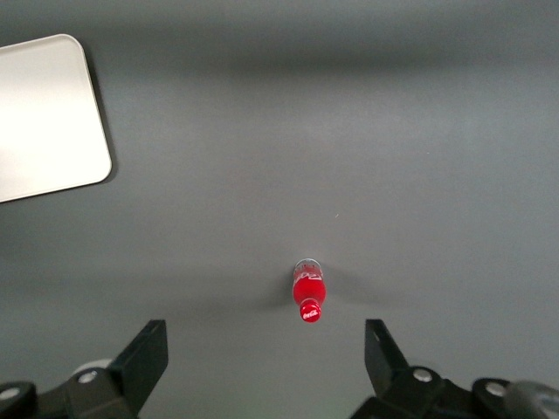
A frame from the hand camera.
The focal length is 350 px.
Relative to the camera, the surface at 349,319 sits at a depth of 25.6 inches.
Relative to the camera, the surface at 193,34 sits at a depth of 22.7 inches.
Relative to the camera, the surface at 304,232 sits at a depth of 24.7 inches.
Relative to the camera, the surface at 334,116 sits at a depth of 23.5 inches.
